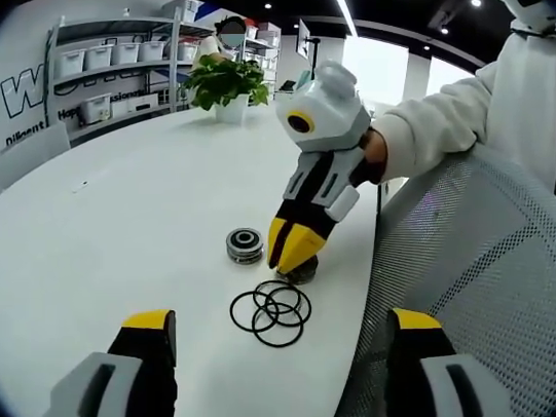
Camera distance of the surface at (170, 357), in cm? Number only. 6.7
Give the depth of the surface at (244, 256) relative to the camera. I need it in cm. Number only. 22.6
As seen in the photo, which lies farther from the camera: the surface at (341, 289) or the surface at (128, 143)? surface at (128, 143)
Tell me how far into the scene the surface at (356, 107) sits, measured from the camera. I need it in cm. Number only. 17.2
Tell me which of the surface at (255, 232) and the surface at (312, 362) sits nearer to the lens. surface at (312, 362)
